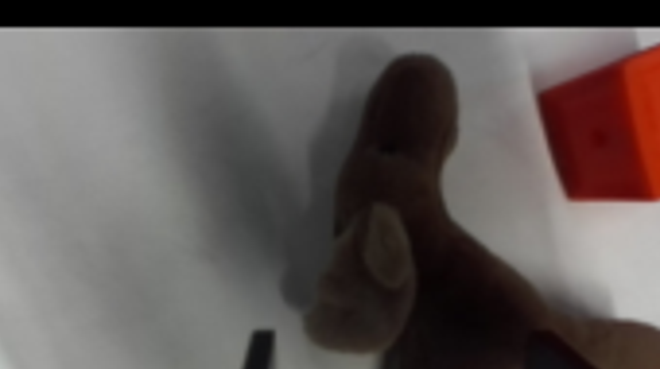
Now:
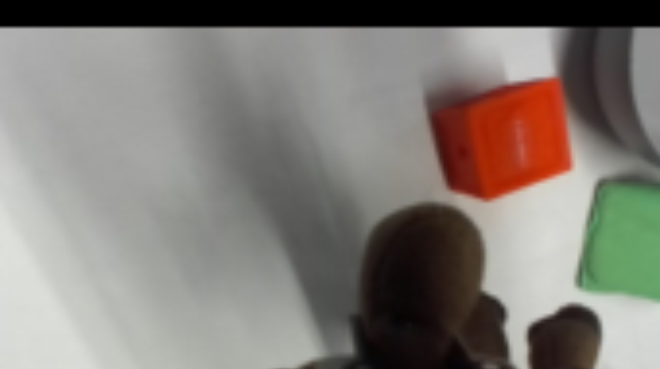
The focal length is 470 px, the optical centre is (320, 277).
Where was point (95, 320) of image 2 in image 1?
out of view
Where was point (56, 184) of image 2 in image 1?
[21, 217]
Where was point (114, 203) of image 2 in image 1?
[103, 240]
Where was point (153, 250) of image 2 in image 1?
[158, 304]
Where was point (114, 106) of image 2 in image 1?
[102, 105]
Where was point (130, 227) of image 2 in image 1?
[125, 272]
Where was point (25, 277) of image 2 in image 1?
out of view
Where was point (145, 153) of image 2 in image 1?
[145, 167]
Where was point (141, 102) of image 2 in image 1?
[139, 98]
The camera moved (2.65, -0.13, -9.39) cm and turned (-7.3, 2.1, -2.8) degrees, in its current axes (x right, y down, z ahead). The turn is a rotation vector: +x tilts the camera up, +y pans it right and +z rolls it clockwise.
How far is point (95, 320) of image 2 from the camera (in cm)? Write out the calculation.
Match in image 1: out of view, so can't triangulate
Estimated depth ≈ 31.6 cm
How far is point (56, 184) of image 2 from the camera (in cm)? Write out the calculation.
Match in image 1: (21, 217)
Lens distortion: small
Corrected for the turn = (21, 217) rotated by (7.3, -2.1, 2.8) degrees = (-7, 137)
Shift in x = -7 - 56 = -63 px
Pixels from centre = -7 - 320 = -327 px
Depth = (focal length * move right - pixels from centre * move ahead) / shift = (470 * 2.65 - (-327) * (-9.39)) / (-63) = (1245.5 - 3070.53) / (-63) = -1825.03 / (-63) = 29.0 cm
